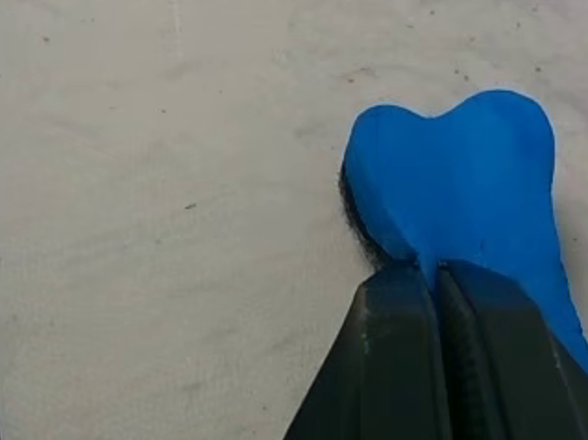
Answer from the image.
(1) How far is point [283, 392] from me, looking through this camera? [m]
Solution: 0.117
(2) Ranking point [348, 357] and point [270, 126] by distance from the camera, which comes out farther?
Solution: point [270, 126]
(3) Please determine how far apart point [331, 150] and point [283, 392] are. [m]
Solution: 0.048
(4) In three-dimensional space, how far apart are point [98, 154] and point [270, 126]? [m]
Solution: 0.032
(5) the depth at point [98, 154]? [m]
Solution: 0.137
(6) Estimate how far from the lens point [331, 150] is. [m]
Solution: 0.141
